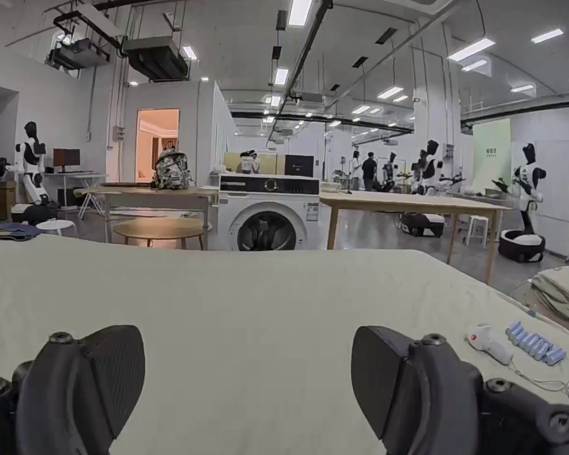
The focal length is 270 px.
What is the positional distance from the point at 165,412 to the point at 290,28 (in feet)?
28.39

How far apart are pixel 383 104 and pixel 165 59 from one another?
675.0cm

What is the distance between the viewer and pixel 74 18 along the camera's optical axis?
2.89 meters

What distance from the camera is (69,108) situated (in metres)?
4.21

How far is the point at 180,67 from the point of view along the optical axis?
16.828 feet

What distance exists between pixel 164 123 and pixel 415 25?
7391 mm

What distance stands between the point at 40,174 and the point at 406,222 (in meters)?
5.75

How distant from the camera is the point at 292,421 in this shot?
0.30 meters

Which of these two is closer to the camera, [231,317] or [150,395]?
[150,395]

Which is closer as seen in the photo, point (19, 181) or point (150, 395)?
point (150, 395)

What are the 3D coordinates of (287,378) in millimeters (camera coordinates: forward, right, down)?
(388, 11, 242)

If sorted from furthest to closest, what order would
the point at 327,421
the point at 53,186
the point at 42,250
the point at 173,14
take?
the point at 173,14 → the point at 53,186 → the point at 42,250 → the point at 327,421

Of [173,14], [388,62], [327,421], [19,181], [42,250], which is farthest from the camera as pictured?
[388,62]

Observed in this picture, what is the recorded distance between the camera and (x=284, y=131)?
8.20 meters

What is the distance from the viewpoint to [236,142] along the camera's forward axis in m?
8.36

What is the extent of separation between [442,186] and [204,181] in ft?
16.91

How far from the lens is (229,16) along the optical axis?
5.63 meters

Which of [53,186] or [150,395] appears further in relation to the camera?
[53,186]

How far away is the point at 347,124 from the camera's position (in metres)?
8.02

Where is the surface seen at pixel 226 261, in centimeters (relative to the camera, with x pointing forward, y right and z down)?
(90.8, -20.1, 11.9)

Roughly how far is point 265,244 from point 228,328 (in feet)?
3.88

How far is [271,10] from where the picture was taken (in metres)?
5.45

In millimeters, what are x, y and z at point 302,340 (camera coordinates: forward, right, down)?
(493, 39, 220)
